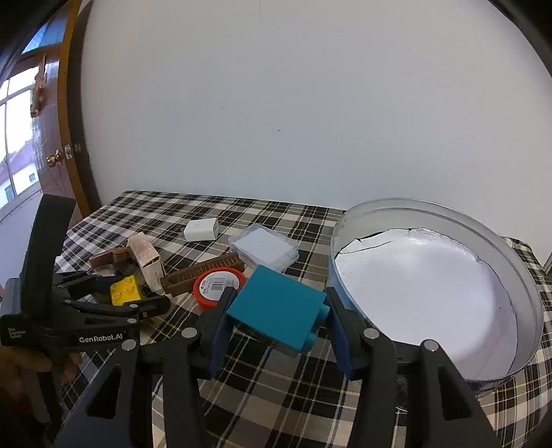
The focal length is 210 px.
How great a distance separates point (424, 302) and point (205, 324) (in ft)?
0.710

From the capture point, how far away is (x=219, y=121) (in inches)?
14.19

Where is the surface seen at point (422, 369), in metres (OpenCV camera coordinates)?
(0.052, 0.048, 0.052)

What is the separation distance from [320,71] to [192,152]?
1.021 feet

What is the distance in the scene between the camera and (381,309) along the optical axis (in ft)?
0.601

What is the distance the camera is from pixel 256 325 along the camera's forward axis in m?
0.087

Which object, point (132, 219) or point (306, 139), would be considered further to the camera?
point (132, 219)

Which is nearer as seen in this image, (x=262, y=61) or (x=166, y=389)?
(x=166, y=389)

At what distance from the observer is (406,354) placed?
64 millimetres

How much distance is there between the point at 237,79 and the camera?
302 mm

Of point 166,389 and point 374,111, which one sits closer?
point 166,389

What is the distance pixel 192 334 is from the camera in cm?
7.4

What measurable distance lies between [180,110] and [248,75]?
176mm

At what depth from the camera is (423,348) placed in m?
0.060

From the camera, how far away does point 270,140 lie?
1.157 ft

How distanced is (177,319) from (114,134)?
2.146 feet

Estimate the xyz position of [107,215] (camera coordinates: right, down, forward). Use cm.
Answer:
(-43.7, -5.7, 41.1)

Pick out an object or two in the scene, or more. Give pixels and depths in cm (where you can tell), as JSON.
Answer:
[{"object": "round cookie tin", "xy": [531, 310]}, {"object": "teal toy brick", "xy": [276, 312], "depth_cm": 9.2}]
